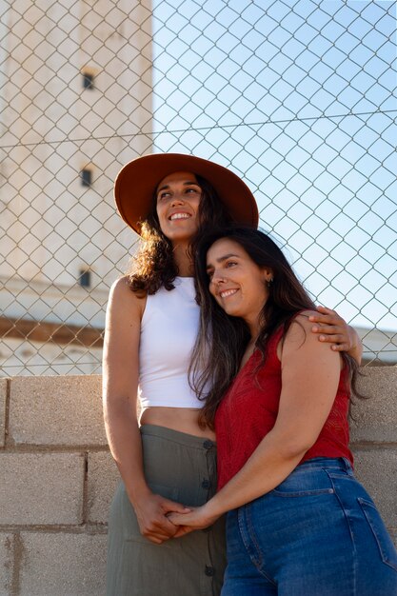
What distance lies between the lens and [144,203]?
3.44 meters

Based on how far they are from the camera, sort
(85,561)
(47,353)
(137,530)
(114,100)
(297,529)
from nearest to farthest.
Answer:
(297,529)
(137,530)
(85,561)
(47,353)
(114,100)

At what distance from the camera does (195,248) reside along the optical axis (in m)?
3.10

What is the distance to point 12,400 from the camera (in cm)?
365

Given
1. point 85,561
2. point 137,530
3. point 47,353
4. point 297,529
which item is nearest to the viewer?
point 297,529

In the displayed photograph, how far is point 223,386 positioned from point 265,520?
0.54m

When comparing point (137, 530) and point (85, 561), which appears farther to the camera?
point (85, 561)

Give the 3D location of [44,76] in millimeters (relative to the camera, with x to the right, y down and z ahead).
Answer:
(-4486, -6439, 24781)

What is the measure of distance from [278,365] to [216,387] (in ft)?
1.12

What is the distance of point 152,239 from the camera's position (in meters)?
3.24

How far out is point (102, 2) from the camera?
2470 centimetres

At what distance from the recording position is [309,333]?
2.47 meters

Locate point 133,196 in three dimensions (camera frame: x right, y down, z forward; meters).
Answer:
(-0.26, -0.41, 3.42)

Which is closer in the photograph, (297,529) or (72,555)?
(297,529)

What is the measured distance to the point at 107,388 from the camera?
2.87m

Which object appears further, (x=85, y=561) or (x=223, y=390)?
(x=85, y=561)

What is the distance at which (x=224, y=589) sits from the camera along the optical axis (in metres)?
2.42

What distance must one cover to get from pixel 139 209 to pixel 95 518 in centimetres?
127

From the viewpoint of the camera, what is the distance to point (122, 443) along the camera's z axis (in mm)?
2758

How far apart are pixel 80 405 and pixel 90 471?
0.92ft

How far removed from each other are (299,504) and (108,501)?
1.41 meters

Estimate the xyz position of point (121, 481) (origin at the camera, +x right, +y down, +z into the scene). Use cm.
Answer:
(-26, 61, 284)

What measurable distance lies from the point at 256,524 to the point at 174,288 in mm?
1037
